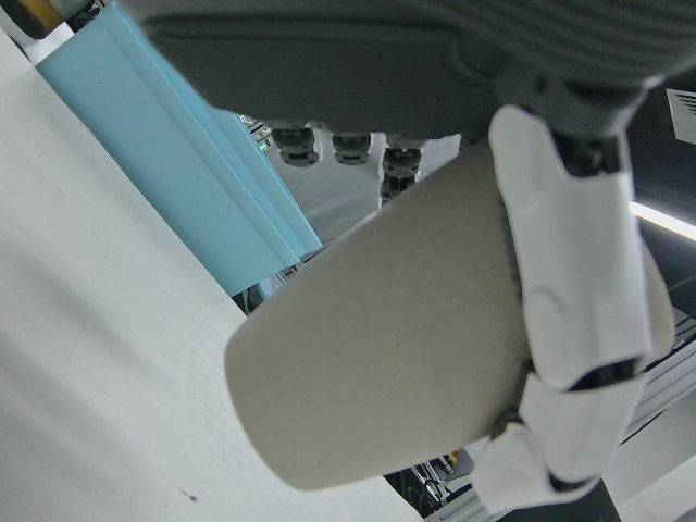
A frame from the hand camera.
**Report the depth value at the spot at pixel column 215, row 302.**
That's 50.6 centimeters.

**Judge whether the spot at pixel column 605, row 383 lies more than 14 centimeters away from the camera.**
No.

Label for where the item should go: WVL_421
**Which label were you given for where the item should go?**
The label you were given is WVL_421.

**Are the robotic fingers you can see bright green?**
No, the robotic fingers are white with dark grey or black parts.

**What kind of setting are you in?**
You are indoors, at a white tabletop in a room with a dark ceiling and a bright strip light.

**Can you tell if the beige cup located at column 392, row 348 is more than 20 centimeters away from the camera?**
No.

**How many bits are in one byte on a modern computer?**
Eight bits

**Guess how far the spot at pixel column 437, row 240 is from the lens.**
It's 10.6 centimeters away.

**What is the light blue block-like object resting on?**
The white surface

